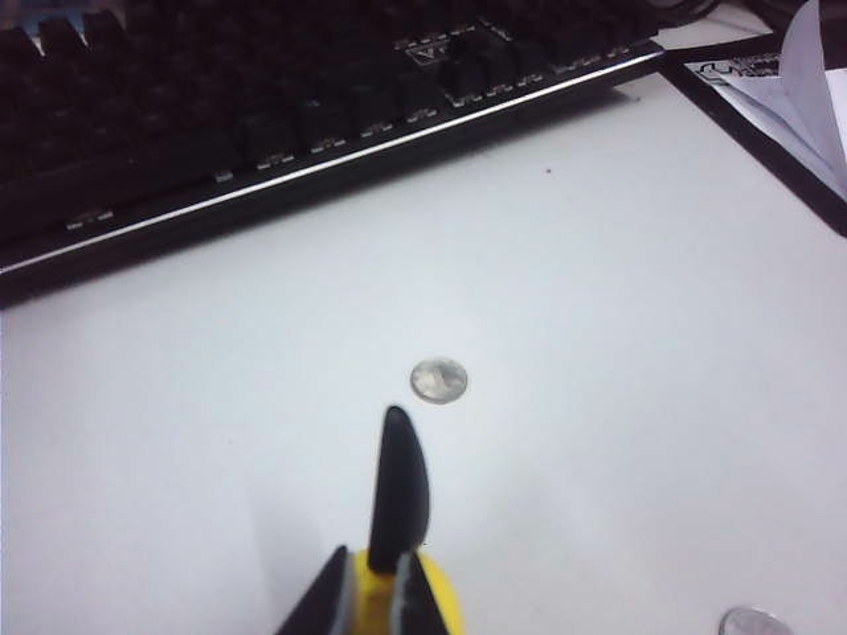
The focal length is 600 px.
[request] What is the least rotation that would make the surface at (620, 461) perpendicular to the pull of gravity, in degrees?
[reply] 0°
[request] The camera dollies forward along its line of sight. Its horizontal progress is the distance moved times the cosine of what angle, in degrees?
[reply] 46°
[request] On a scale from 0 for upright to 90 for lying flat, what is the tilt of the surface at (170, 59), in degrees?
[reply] 84°
